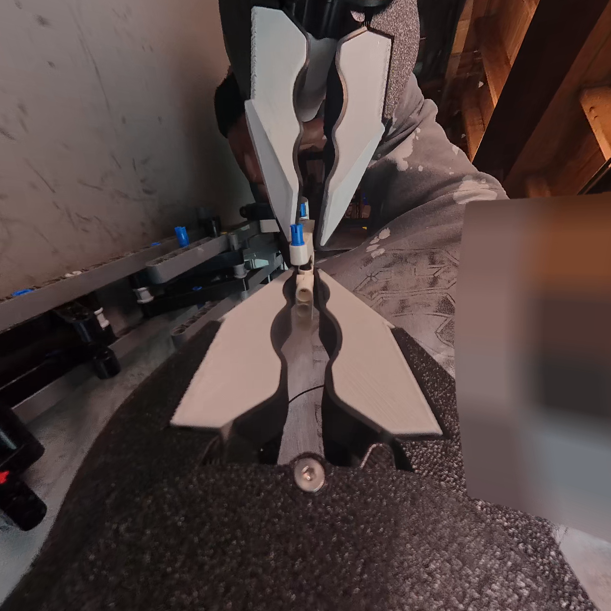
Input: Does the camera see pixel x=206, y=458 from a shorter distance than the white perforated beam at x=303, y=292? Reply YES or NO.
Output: YES
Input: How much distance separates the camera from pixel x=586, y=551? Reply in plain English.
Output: The camera sees pixel x=586, y=551 at a depth of 18.7 cm.
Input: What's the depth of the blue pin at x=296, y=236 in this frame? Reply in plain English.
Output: From the lens, the blue pin at x=296, y=236 is about 11.5 cm away.
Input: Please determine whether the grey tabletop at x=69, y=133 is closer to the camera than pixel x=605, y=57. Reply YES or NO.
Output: YES
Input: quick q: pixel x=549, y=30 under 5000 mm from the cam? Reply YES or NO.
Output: YES
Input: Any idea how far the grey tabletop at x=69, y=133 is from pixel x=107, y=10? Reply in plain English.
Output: The distance separating the grey tabletop at x=69, y=133 and pixel x=107, y=10 is roughly 6.6 cm.
